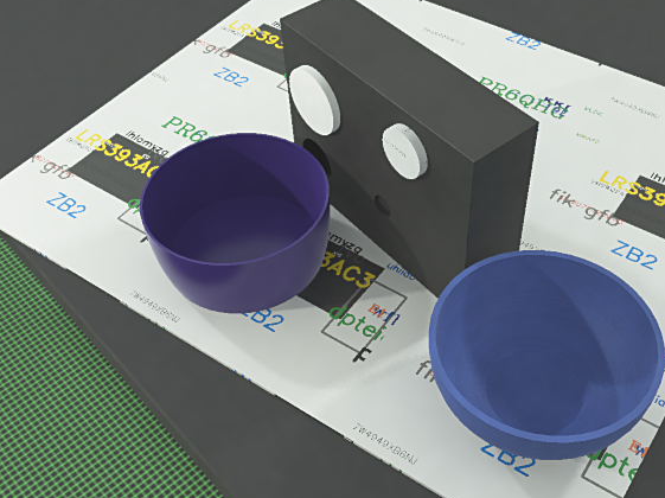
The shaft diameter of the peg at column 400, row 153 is 3.6 cm.
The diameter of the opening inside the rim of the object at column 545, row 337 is 13.3 cm.
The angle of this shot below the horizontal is 48 deg.
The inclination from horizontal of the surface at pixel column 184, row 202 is 80 deg.
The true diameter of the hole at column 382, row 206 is 1.8 cm.
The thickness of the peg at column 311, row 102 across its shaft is 5.1 cm.
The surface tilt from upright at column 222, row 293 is 6 deg.
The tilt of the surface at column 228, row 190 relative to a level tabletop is 77 deg.
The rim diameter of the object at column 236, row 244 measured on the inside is 12.8 cm.
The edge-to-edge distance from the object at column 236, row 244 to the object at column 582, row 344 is 10.2 cm.
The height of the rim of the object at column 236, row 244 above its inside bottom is 5.8 cm.
